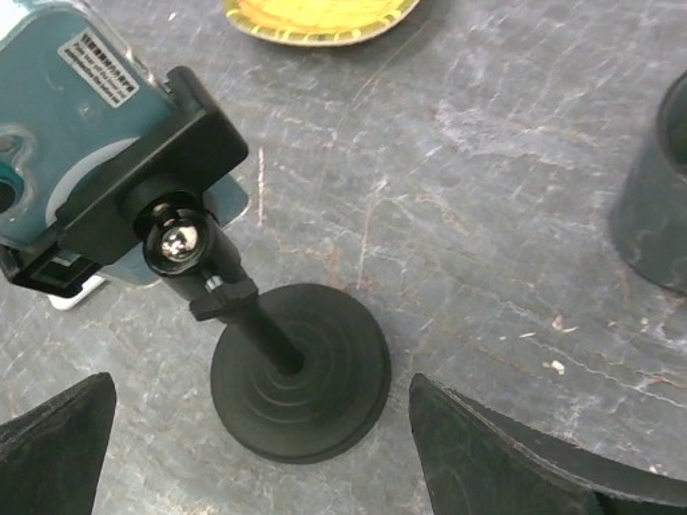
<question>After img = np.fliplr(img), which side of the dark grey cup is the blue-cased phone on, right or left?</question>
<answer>right</answer>
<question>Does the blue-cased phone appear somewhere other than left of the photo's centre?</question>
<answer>no</answer>
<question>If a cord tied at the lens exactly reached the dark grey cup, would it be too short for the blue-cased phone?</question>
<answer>no</answer>
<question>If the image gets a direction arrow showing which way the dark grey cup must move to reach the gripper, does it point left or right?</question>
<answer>left</answer>
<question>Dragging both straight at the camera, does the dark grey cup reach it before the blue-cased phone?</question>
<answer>no</answer>
